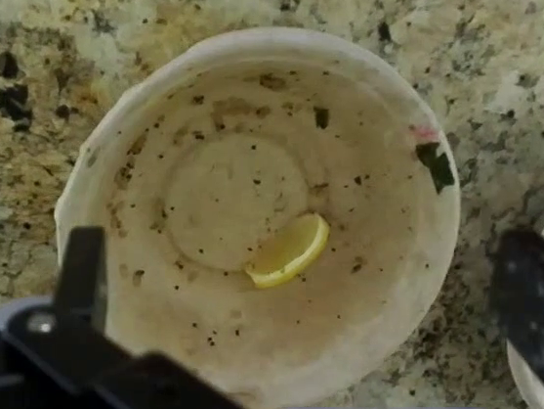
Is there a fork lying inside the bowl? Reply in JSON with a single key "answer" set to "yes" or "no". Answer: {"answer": "no"}
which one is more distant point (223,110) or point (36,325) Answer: point (223,110)
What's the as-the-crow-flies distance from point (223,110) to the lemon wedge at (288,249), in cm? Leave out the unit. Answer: 8.8
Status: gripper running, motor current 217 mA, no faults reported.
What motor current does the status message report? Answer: The reported motor current is 217 mA.
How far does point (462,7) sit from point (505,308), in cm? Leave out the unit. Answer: 28.6
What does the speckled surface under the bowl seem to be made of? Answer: It seems to be made of granite or a similar speckled stone.
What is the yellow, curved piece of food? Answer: A lemon wedge
